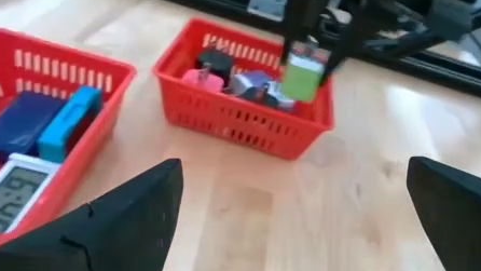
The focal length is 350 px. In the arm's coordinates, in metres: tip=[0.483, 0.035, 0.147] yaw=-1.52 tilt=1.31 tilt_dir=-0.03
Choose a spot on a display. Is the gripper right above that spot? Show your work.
Display: pixel (5, 193)
Where the gripper would land: below the picture
Offset right in the picture: about -0.137 m
Offset up in the picture: about 0.062 m
Picture right, in the arm's axes = (cos(yaw), sin(yaw)) = (cos(-1.52), sin(-1.52)) = (0.051, -0.999)
Picture up, in the arm's axes = (-sin(yaw), cos(yaw)) = (0.999, 0.051)
Move = offset right * picture right + offset up * picture up = -0.137 * (0.051, -0.999) + 0.062 * (0.999, 0.051) = (0.055, 0.140) m
Target = tip + move = (0.483, 0.035) + (0.055, 0.140) = (0.538, 0.175) m
Length of the move = sqrt(0.055^2 + 0.140^2) = 0.150 m
Lined up (within 0.02 m)? 0.150 >= 0.02, so no
